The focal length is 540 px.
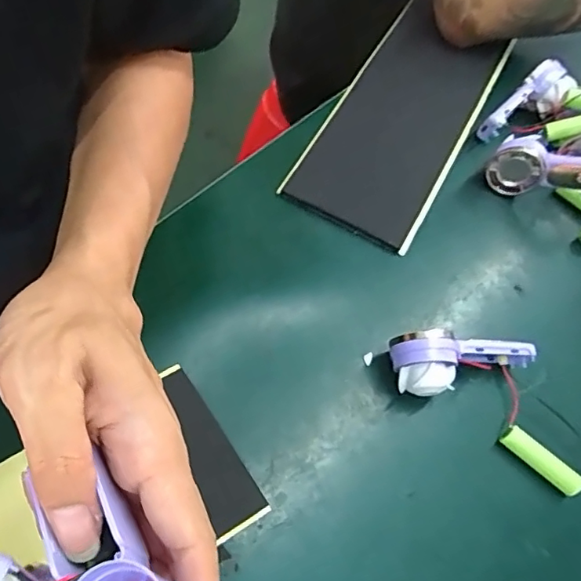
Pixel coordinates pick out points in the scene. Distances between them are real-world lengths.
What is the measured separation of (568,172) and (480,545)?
0.281m

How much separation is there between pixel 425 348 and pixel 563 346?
0.122 metres

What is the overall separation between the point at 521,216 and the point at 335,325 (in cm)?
20.2

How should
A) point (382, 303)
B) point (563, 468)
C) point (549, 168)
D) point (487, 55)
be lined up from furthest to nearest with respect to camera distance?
point (487, 55) > point (549, 168) > point (382, 303) > point (563, 468)

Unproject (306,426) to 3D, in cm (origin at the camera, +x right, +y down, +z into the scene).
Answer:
(0.8, 8.9, 34.8)

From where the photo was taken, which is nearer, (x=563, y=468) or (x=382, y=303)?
(x=563, y=468)

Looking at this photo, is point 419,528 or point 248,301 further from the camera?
point 248,301

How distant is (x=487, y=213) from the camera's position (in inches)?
18.89

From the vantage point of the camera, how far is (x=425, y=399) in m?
0.369

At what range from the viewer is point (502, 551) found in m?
0.337

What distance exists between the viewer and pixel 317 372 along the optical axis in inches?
14.52

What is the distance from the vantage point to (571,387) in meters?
0.402

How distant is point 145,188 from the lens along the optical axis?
28.5 cm

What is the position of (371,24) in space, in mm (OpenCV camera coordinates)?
(72, -264, 599)

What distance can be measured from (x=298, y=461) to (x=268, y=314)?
101 millimetres

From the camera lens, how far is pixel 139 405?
18.2 cm

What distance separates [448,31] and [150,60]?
1.069ft

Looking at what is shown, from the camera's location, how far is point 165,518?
0.177 metres

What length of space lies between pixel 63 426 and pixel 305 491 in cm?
19.1

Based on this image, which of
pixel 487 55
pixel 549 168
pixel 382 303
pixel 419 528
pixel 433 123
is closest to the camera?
pixel 419 528

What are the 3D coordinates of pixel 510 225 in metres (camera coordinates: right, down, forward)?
(0.168, -0.048, 0.483)

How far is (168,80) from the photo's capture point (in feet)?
1.142

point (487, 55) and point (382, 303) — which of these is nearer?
point (382, 303)
